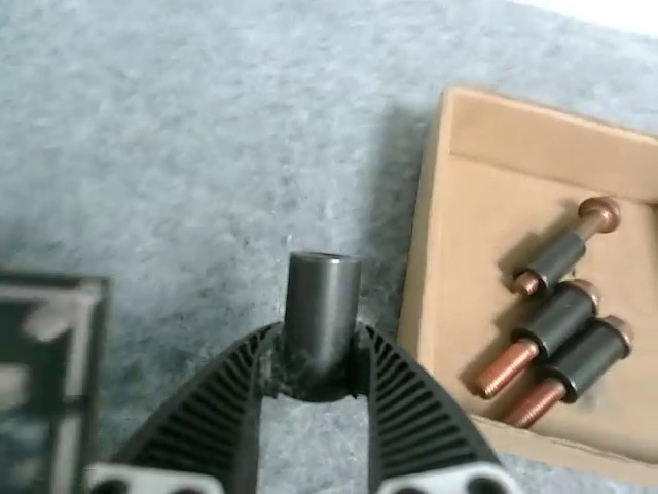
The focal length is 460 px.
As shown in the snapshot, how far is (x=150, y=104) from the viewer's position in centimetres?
24.2

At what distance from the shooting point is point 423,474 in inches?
3.01

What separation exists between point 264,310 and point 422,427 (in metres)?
0.113

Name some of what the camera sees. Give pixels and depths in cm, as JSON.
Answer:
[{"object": "dark sleeve", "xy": [321, 303], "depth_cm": 10.7}, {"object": "cardboard box", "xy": [422, 237], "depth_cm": 18.5}]

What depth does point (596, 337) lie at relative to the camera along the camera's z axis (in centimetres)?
19.3

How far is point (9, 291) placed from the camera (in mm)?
177

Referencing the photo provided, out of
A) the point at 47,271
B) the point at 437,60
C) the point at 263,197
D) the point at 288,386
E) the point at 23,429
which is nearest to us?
the point at 288,386

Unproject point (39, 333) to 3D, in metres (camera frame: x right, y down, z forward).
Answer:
(-0.111, 0.032, 0.171)

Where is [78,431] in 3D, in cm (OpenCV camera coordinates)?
(-8.9, 6.2, 15.7)

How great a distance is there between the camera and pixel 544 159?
248 millimetres

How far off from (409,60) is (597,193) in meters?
0.141

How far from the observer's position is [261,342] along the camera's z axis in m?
0.113

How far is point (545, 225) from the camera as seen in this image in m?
0.241

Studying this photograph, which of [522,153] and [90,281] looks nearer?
[90,281]

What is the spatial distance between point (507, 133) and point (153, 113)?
18.1 centimetres

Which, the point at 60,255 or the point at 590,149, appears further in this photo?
the point at 590,149

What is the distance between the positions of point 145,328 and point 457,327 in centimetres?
12.9

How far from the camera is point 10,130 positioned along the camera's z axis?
219 mm
